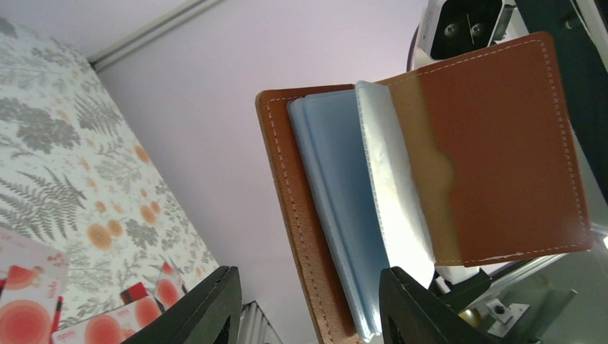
The wallet located at (488, 177) — how far ahead of the fingertips along the approach axis?
5.9 centimeters
Side of the wallet located at (488, 177) with respect to the end effector: left or right?
Right
